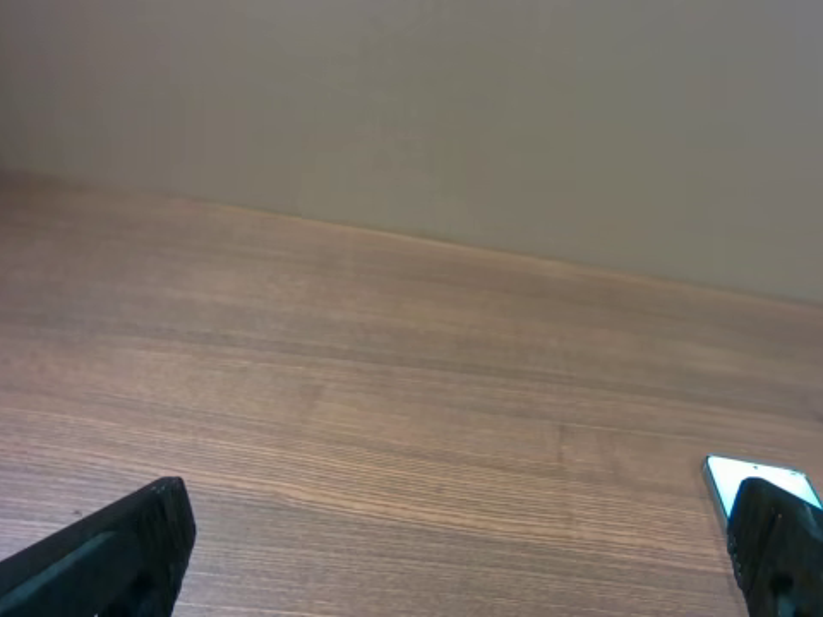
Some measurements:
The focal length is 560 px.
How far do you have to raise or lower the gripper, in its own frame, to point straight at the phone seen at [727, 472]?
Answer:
Down 0.184 metres.
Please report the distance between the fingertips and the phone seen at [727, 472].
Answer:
0.328 metres.
